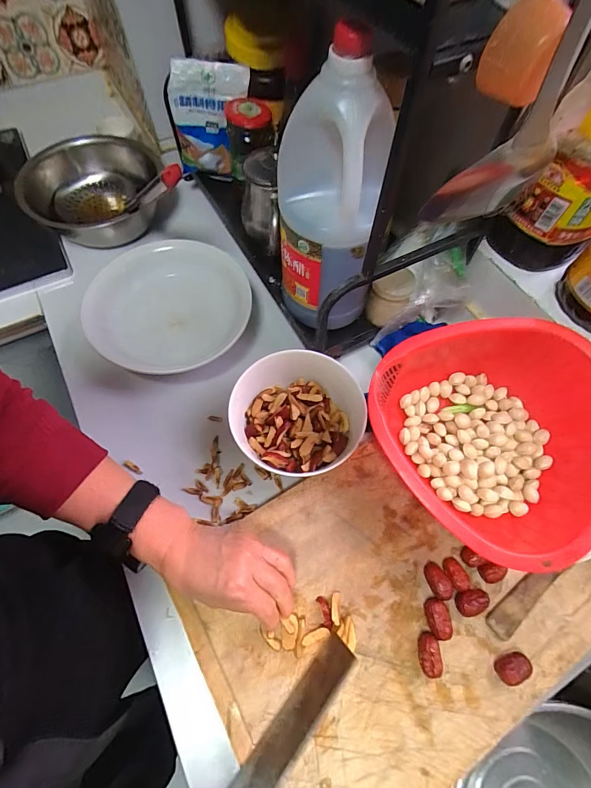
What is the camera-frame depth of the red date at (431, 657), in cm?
33.0
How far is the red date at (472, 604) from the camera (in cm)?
34.5
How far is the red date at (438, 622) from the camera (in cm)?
34.5
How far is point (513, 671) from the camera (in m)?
0.32
